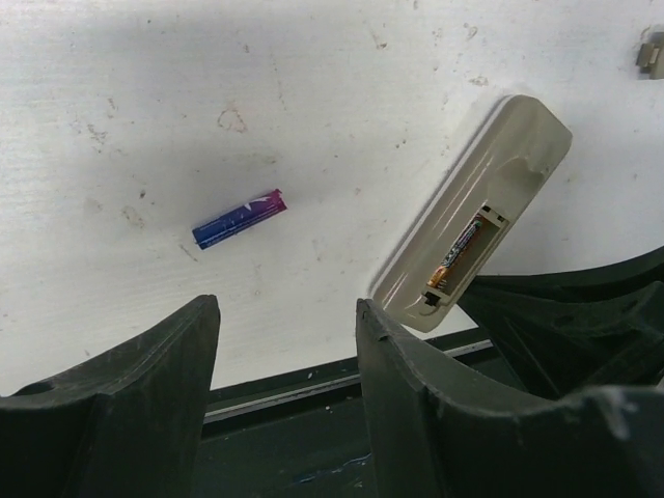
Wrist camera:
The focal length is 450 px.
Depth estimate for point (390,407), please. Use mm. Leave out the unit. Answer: 89
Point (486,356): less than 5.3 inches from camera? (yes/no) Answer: No.
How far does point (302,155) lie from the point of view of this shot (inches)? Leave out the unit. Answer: 8.1
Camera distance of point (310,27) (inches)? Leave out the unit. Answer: 7.2
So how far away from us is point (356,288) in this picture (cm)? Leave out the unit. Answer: 25.3
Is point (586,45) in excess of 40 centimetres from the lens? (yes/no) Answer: No.
